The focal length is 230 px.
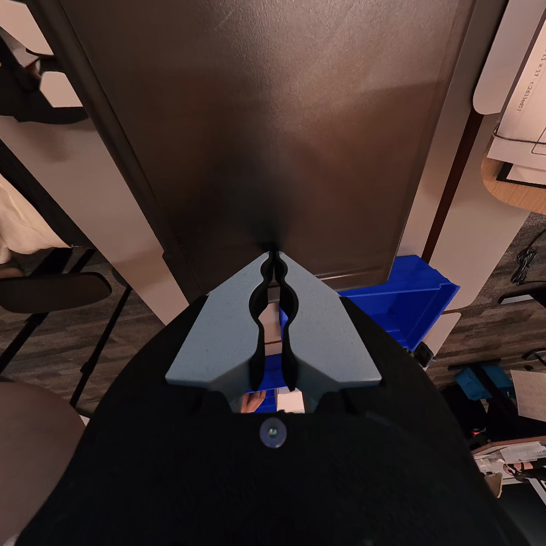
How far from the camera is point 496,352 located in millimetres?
2437

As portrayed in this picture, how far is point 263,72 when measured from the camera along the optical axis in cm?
9.3

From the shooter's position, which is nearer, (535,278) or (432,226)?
(432,226)

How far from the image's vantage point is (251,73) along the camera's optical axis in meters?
0.09

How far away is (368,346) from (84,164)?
394 millimetres

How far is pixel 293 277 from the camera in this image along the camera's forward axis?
0.11 metres

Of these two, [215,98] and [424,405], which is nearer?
[424,405]

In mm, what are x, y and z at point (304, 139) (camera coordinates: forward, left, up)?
(111, -15, 65)

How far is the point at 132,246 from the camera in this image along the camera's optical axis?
15.31 inches

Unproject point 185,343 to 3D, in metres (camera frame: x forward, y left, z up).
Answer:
(0.075, 0.028, -0.023)

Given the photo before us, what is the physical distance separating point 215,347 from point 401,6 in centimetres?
14.0

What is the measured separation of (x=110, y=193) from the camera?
1.073ft

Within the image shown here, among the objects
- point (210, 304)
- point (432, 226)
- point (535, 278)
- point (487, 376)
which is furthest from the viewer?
point (487, 376)

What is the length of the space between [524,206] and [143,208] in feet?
1.20

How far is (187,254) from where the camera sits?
0.490 ft

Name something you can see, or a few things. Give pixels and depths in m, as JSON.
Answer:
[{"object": "dark smooth panel", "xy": [266, 118], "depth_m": 0.104}]

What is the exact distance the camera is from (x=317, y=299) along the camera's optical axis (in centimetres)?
9.3

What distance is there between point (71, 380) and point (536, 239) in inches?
147.76
